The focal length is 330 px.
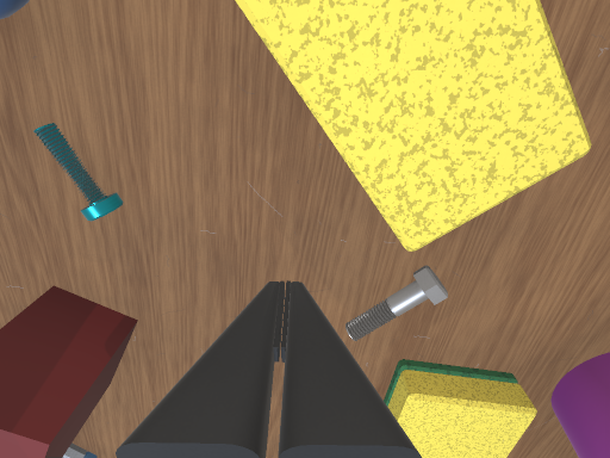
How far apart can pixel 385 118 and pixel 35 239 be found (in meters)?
0.165

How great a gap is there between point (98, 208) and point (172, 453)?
3.86 inches

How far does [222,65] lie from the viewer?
4.67 inches

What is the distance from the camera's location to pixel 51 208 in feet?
0.476

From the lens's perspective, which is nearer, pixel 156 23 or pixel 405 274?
pixel 156 23

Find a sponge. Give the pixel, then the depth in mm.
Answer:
(430,99), 88 mm

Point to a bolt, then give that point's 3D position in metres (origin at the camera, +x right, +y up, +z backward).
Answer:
[399, 303], at (0.043, -0.034, -0.149)

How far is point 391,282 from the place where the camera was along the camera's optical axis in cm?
15.8

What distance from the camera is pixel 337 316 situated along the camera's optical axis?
0.550ft

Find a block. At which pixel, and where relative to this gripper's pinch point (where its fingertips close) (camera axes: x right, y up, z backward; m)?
[56,371], offset (-0.095, -0.037, -0.012)

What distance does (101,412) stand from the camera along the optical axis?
0.674ft

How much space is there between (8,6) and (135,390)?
0.192 meters

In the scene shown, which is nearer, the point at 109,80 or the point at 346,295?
the point at 109,80

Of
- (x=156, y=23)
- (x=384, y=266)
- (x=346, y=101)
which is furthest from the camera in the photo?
(x=384, y=266)

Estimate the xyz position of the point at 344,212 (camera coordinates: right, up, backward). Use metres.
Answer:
(0.017, 0.007, -0.143)

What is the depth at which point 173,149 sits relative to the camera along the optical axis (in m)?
0.133

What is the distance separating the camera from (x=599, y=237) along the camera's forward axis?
0.145 m

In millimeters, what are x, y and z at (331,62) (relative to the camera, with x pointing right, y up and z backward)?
(7, 43, -85)

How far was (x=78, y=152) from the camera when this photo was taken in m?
0.134

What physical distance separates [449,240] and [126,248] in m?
0.150
